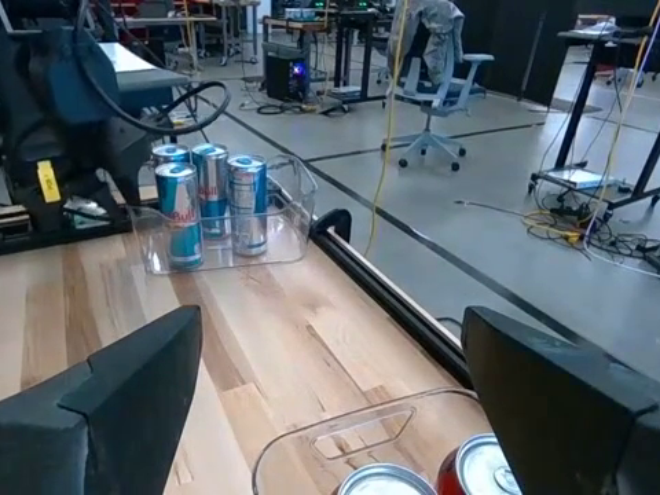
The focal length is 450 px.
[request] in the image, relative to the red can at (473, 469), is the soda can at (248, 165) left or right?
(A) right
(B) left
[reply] (B)
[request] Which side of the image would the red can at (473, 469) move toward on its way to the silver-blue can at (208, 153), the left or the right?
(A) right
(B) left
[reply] (B)
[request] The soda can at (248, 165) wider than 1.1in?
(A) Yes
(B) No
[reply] (A)
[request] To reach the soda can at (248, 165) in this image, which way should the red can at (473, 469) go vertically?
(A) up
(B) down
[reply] (A)
